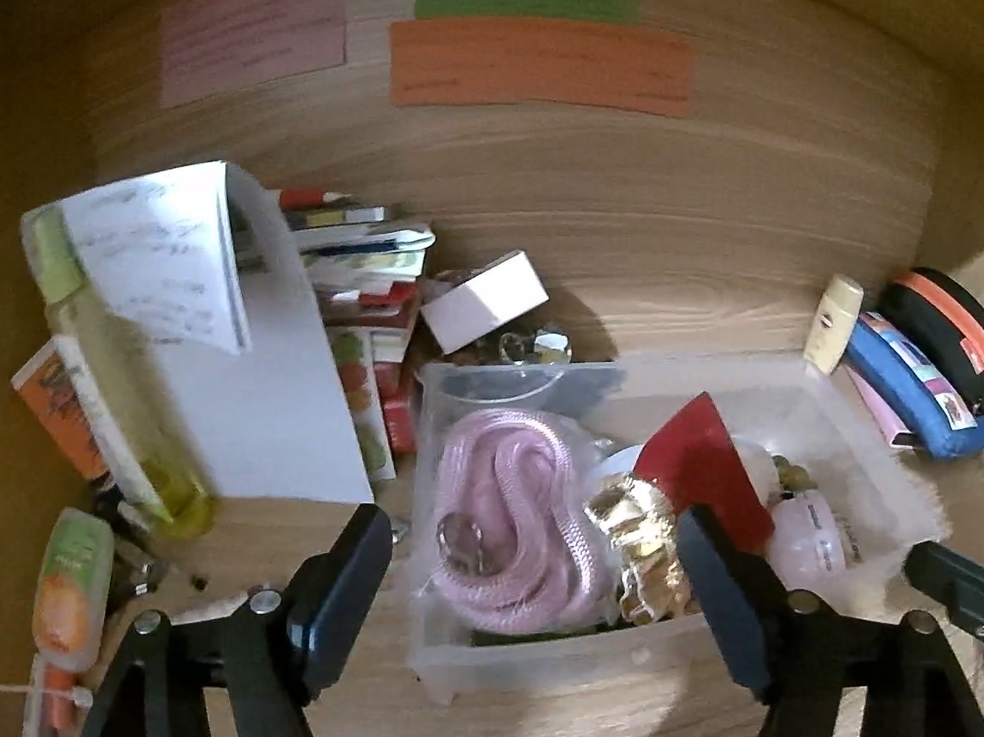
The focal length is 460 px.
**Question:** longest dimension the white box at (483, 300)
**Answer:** Somewhere around 7 cm.

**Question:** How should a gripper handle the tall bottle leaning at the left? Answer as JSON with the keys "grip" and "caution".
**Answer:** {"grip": "Hold it gently around the body and lift it slowly, turning it upright", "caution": "It has some yellowish liquid in it, so avoid squeezing or tipping it, and watch the papers beside it"}

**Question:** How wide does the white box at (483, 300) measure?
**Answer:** It's about 3 cm across.

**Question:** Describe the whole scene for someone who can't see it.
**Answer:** A wooden compartment holds a translucent plastic bin containing a coiled pink mesh-like cord, crinkled gold foil, a red piece and a small pinkish container. To the left are bottles, handwritten paper and a stack of booklets or small boxes, while pouches and a small cream-coloured bottle sit to the right. Coloured paper strips are on the back wall, and dark gripper parts show along the bottom and right edge.

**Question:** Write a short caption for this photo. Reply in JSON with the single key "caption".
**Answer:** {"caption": "Dark gripper fingers in front of a cluttered wooden compartment with a translucent plastic bin"}

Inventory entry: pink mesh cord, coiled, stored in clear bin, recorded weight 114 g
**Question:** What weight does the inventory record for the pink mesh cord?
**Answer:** The inventory records its weight as 114 g.

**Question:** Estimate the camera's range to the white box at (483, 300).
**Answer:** About 26 cm.

